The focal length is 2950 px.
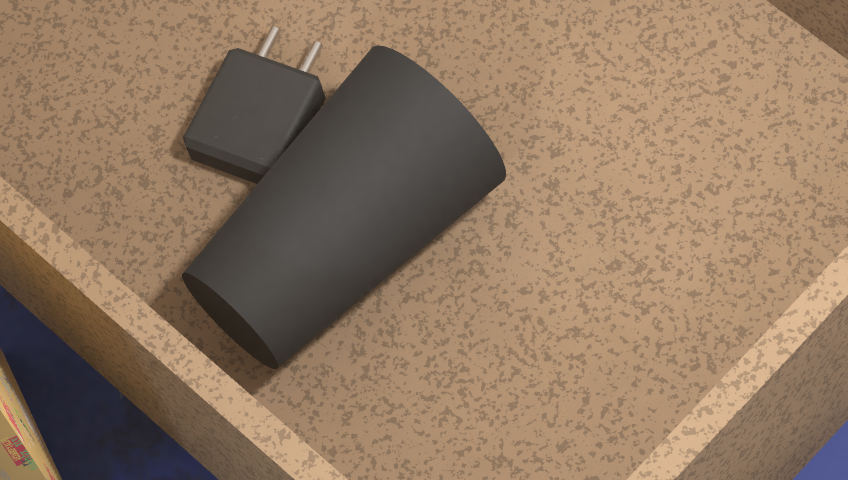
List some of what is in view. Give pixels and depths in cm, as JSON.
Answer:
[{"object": "cup", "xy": [344, 207], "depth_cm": 108.5}]

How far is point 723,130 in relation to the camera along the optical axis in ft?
3.779

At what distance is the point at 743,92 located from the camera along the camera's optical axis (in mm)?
1158

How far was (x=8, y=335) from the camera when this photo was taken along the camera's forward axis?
3.784 feet

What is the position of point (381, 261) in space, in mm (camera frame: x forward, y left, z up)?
(1097, 16, -8)

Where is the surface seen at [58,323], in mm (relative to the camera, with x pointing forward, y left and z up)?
(1124, 139, -32)

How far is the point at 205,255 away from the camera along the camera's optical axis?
109.3cm

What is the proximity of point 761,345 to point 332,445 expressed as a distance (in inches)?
7.89

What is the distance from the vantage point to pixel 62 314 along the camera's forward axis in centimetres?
109.8

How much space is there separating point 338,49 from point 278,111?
45mm

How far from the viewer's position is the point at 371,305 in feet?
3.732

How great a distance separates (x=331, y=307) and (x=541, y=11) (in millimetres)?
168

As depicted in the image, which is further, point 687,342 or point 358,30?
point 358,30

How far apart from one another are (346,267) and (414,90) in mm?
70

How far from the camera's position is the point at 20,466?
3.328 ft

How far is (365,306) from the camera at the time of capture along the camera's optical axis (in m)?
1.138
